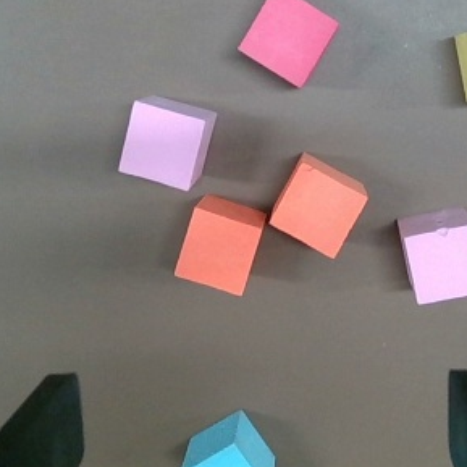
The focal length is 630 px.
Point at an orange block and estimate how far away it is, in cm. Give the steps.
Pixel: (320, 204)
Edge pixels: (300, 240), (338, 170)
Size in the image = √((338 - 300)² + (240 - 170)²) = 80 px
Real size ≈ 6.5 cm
Distance from the camera = focal length × real size / size in the image = 630 × 6.5 / 80 = 51.2 cm
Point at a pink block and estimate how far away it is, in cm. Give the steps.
Pixel: (288, 39)
Edge pixels: (257, 16), (320, 55)
Size in the image = √((320 - 257)² + (55 - 16)²) = 74 px
Real size ≈ 5.8 cm
Distance from the camera = focal length × real size / size in the image = 630 × 5.8 / 74 = 49.4 cm
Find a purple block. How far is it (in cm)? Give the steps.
Pixel: (441, 238)
Edge pixels: (434, 213), (452, 298)
Size in the image = √((452 - 434)² + (298 - 213)²) = 87 px
Real size ≈ 7.3 cm
Distance from the camera = focal length × real size / size in the image = 630 × 7.3 / 87 = 52.9 cm
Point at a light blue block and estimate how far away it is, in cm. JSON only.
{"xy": [230, 462], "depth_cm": 54.3}
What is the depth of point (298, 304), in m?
0.581
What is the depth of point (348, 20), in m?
0.543
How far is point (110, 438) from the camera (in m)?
0.605
